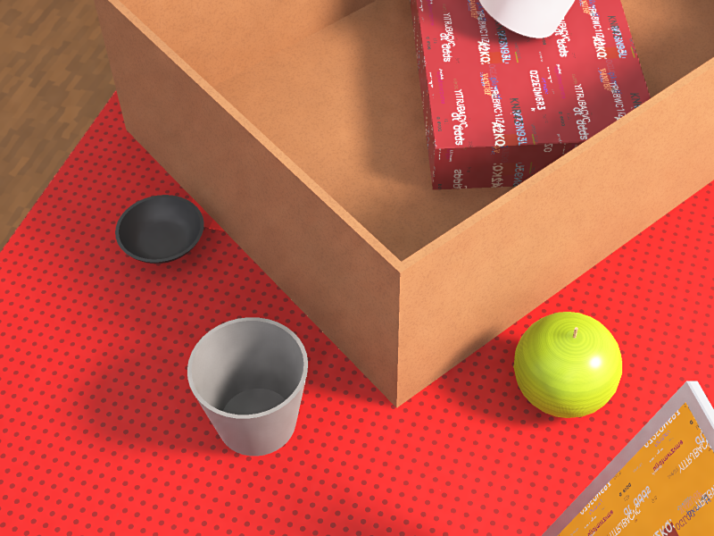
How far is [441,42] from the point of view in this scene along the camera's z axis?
1.035 m

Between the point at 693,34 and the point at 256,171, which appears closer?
the point at 256,171

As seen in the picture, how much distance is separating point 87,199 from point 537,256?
1.360 ft

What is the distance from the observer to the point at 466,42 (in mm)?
1035

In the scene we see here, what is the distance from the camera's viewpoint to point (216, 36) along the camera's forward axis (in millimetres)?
1041

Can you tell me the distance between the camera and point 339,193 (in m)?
0.991

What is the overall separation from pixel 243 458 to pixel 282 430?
0.153ft

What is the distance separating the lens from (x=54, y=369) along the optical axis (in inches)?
34.69

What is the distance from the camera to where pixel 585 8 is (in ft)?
3.488

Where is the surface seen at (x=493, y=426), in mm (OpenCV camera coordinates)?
(104, 122, 843)

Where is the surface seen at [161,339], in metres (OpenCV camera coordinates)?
(-0.160, 0.058, 0.898)

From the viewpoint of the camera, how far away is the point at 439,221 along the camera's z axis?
0.969 metres

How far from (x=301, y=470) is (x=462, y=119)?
347 mm

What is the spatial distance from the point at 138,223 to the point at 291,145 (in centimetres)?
16.4

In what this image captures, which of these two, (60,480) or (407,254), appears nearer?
(60,480)

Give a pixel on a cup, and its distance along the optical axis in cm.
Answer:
(250,382), 85.7 cm

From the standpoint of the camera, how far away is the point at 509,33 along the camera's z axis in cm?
104.2

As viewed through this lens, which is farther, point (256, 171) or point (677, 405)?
point (256, 171)
